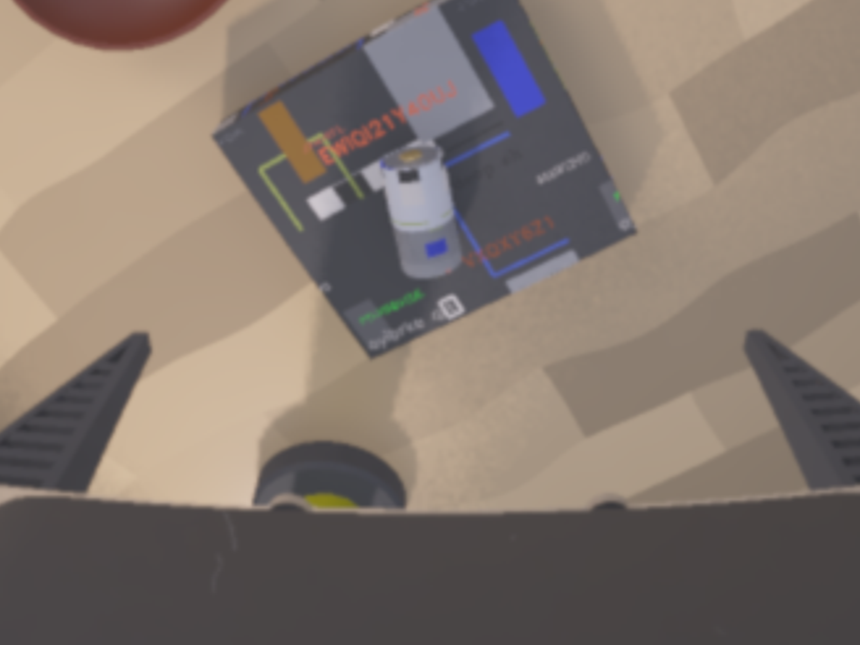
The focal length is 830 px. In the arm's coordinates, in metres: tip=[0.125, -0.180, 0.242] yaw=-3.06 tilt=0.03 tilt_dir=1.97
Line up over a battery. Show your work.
Battery: at (420, 211)
Going straight down, the gripper lands at: (441, 44)
Gap right in the picture ≈ -0.009 m
Gap up in the picture ≈ -0.061 m
Picture right, in the arm's axes = (cos(yaw), sin(yaw)) = (cos(-3.06), sin(-3.06)) = (-0.997, -0.082)
Picture up, in the arm's axes = (-sin(yaw), cos(yaw)) = (0.082, -0.997)
Move = gap right * picture right + gap up * picture up = -0.009 * (-0.997, -0.082) + (-0.061) * (0.082, -0.997) = (0.004, 0.062) m
Target = tip + move = (0.125, -0.180) + (0.004, 0.062) = (0.129, -0.118) m
Length of the move = sqrt(0.004^2 + 0.062^2) = 0.062 m
Lined up before moving (within 0.02 m)? 0.062 >= 0.02, so no
